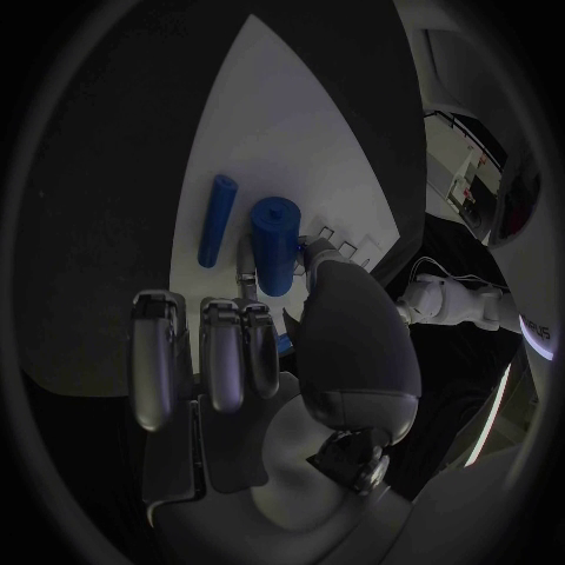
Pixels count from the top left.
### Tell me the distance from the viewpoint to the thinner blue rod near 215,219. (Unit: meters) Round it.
Its depth is about 0.09 meters.

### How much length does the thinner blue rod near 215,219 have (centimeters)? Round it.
close to 5 centimeters

